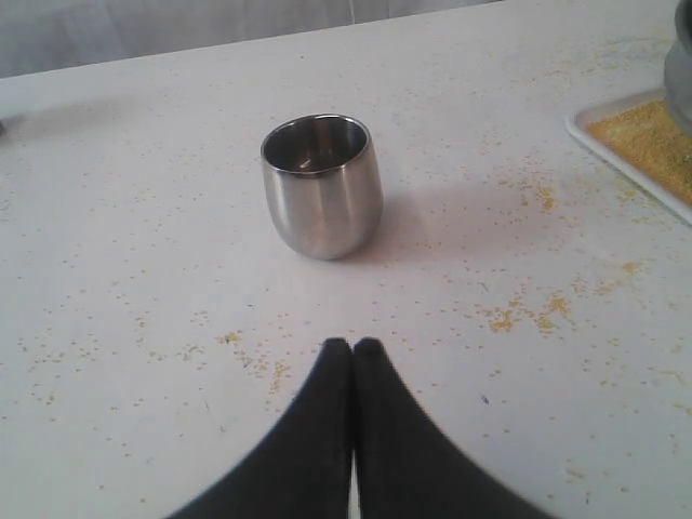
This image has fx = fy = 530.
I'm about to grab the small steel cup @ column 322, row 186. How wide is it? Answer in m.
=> 0.071 m
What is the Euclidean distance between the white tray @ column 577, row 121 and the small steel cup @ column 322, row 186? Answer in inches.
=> 9.9 in
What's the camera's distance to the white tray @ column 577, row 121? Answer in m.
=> 0.438 m
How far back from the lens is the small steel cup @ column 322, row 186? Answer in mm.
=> 305 mm
